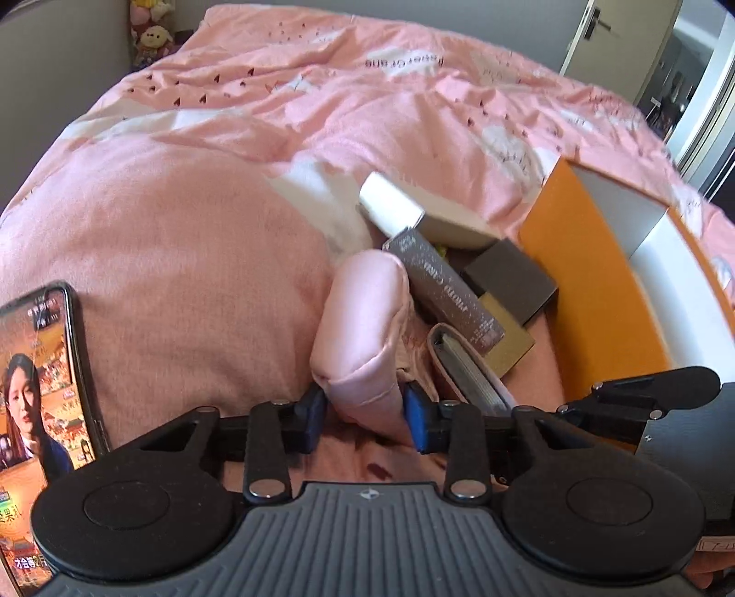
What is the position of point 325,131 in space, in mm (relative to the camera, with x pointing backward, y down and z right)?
(-331, -188, -46)

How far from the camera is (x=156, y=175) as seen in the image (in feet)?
0.445

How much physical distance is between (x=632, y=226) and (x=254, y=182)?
1.458 feet

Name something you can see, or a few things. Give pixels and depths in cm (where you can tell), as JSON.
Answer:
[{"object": "lit screen", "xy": [36, 385]}, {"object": "pink duvet", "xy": [183, 229], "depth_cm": 12.9}, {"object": "soft pink pouch", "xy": [362, 331], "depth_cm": 13.3}, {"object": "door", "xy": [619, 41]}]

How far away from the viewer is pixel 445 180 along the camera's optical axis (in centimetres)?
35.3

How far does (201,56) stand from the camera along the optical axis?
444 millimetres

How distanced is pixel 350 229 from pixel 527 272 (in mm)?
171

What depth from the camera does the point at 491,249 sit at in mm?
294

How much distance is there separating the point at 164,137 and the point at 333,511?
0.742 feet

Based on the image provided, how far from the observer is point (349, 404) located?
13.1cm

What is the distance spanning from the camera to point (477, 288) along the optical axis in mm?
276

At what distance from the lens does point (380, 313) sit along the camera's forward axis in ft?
0.443

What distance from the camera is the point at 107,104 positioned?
279 millimetres

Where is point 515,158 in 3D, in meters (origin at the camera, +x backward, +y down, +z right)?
(-0.437, -0.218, 0.214)

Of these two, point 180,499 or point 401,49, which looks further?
point 401,49

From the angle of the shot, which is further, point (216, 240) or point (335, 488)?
point (216, 240)

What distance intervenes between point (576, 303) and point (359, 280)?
21.7 cm
